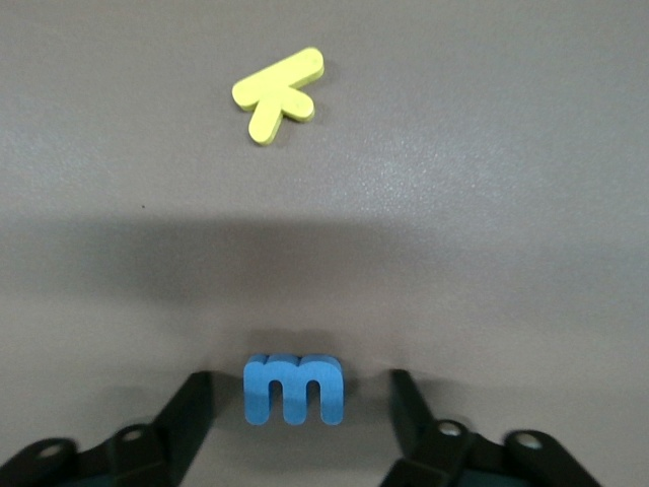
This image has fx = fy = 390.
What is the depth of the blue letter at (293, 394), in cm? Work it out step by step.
Real size ≈ 2.5 cm
Endpoints: (293, 355), (293, 424)
Size in pixels = 424 - 355 = 69 px
Depth = focal length · real size / size in pixels = 390 · 2.5 / 69 = 14.1 cm
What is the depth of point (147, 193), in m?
0.143
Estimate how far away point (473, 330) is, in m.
0.146
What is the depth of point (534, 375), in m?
0.147
